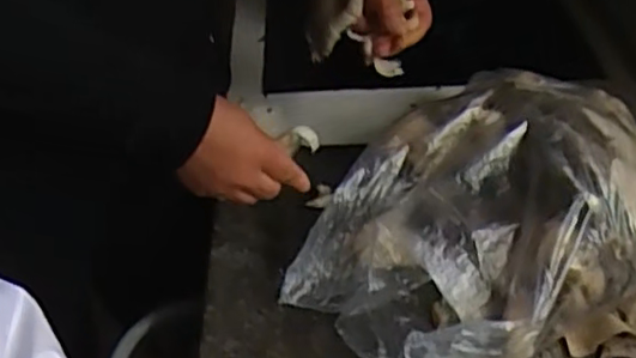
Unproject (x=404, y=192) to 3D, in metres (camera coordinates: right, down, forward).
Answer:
(0.077, 0.012, 0.673)

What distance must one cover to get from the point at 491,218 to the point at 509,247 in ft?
0.095

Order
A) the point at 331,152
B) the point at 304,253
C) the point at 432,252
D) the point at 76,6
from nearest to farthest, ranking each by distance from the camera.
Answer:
the point at 76,6
the point at 432,252
the point at 304,253
the point at 331,152

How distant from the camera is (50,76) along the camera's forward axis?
614mm

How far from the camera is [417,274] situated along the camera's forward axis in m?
0.631

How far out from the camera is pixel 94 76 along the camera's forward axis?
1.996 feet

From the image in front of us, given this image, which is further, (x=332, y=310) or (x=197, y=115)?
(x=197, y=115)

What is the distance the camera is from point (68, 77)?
612 mm

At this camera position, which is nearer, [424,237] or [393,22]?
[424,237]

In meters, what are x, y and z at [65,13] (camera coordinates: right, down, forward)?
(-0.183, -0.120, 0.534)

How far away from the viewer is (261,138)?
617mm

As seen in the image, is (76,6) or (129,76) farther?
(129,76)

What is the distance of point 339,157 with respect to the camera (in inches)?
31.79

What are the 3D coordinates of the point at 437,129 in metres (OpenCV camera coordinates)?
(0.110, -0.045, 0.694)

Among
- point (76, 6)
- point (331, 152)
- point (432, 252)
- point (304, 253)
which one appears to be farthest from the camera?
point (331, 152)

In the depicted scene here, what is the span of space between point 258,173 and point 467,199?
0.176m

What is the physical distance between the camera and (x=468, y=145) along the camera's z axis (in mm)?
663

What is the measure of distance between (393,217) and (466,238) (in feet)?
0.238

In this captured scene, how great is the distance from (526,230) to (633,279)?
0.089m

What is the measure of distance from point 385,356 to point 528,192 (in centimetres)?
17.6

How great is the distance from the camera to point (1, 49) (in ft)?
1.962

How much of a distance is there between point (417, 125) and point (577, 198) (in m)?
0.180

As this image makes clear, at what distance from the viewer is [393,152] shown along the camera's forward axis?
68.0 centimetres
